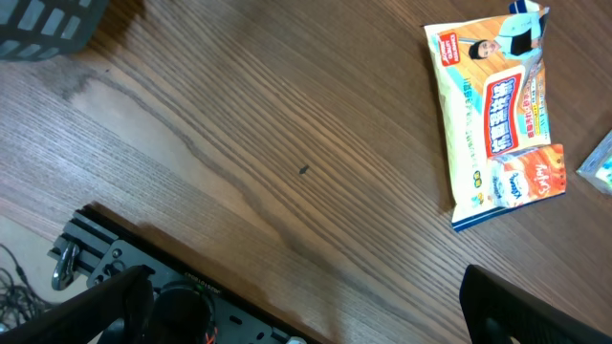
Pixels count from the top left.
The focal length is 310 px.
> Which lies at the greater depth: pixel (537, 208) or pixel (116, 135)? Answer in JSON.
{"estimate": "pixel (537, 208)"}
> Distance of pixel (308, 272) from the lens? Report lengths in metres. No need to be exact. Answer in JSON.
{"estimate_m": 0.37}
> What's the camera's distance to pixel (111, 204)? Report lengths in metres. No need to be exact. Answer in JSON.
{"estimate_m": 0.33}
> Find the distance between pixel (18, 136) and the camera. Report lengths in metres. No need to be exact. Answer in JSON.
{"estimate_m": 0.31}
